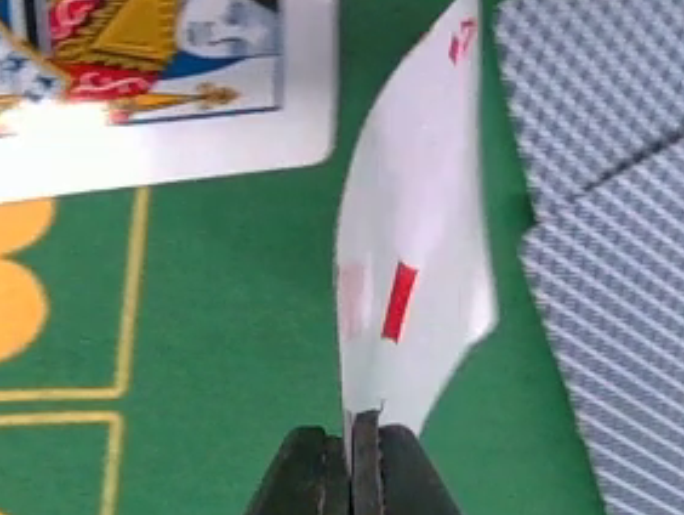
1. Give an estimate of the distance between pixel (88,137) and pixel (69,93). Answer in mm.
7 mm
2. Give an estimate of the distance between pixel (612,197) and pixel (251,100). Answer in mm.
67 mm
3. Give an estimate of the distance between pixel (234,511) and pixel (663,95). Answer in mm.
102 mm
4. How do pixel (234,511) and pixel (69,93) compare, which is closer to the camera?
pixel (69,93)
5. Which object, pixel (663,95) or pixel (88,137), has more distance to the camera?
pixel (663,95)
6. What distance is pixel (612,197) from the camera at, in mm?
165 mm
7. Tell me the distance from the viewpoint to pixel (251,100). Answer in mm.
137 mm
8. depth of pixel (141,353)
Answer in mm.
145 mm
